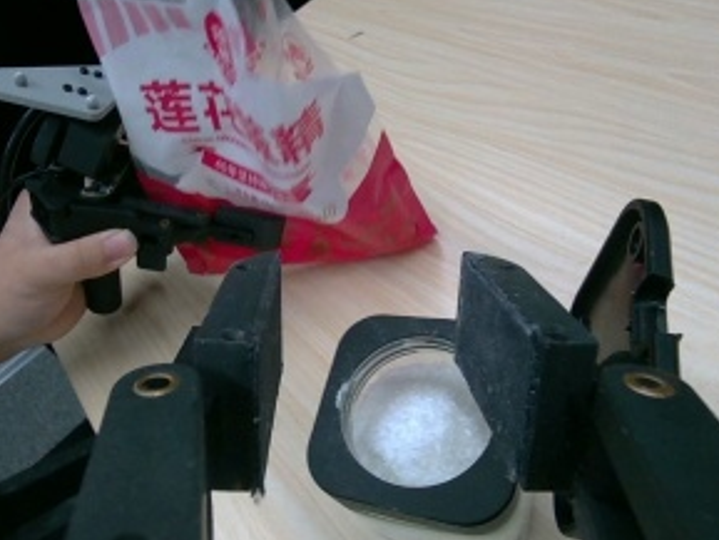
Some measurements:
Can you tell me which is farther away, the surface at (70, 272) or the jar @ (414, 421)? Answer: The surface at (70, 272)
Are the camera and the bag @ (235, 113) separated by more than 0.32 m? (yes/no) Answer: No
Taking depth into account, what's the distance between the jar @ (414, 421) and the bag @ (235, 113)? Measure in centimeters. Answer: 14.8 cm
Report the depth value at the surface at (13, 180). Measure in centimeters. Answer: 29.2 cm
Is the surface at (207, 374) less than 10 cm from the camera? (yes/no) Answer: Yes
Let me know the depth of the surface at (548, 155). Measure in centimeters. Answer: 35.8 cm
